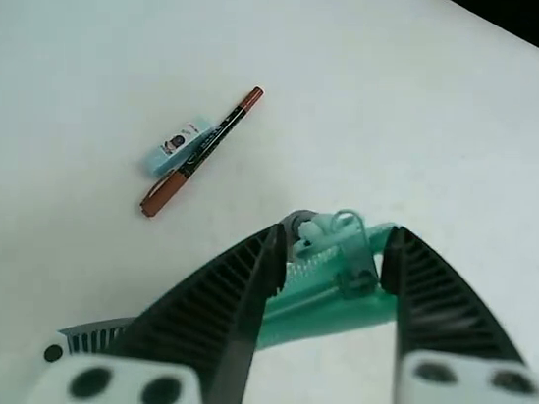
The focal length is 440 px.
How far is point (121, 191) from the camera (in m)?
0.356
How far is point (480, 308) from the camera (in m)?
0.093
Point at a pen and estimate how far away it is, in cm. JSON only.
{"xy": [166, 187], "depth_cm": 34.7}
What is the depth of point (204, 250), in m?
0.340
